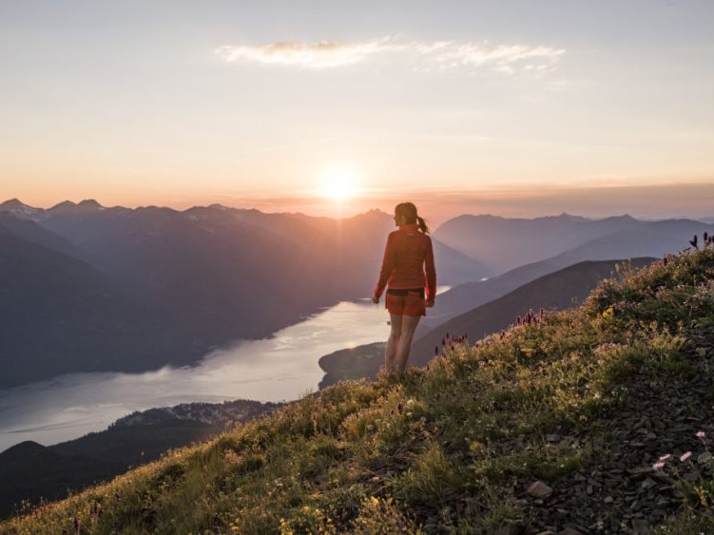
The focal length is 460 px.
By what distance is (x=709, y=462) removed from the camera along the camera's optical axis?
3603mm

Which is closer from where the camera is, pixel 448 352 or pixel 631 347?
pixel 631 347

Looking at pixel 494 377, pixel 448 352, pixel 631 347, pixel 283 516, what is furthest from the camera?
pixel 448 352

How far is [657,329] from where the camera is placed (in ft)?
22.9

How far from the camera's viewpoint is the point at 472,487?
448cm

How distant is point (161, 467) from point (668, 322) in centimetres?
883

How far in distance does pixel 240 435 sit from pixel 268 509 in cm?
355

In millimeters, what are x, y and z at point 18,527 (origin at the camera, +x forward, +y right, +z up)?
(7769, -5883, -4531)

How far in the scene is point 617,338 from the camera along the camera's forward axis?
7.00 metres

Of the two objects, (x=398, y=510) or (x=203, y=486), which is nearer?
(x=398, y=510)

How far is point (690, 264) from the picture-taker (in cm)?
944

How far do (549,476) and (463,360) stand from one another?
4.14m

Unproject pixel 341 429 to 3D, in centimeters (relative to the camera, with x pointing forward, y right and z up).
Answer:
(726, -24, -259)

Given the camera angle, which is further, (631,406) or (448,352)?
(448,352)

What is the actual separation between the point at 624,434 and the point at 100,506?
712 centimetres

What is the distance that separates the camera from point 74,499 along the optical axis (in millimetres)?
8395

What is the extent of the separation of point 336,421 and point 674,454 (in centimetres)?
495

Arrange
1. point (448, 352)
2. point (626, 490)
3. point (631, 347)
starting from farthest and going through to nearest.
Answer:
point (448, 352), point (631, 347), point (626, 490)

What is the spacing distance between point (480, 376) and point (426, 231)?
341cm

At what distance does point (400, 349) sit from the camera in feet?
30.2

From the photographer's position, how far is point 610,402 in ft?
16.5

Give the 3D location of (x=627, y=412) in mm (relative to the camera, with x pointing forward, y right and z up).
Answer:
(4892, 2845, -1537)

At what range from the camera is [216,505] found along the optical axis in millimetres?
5698
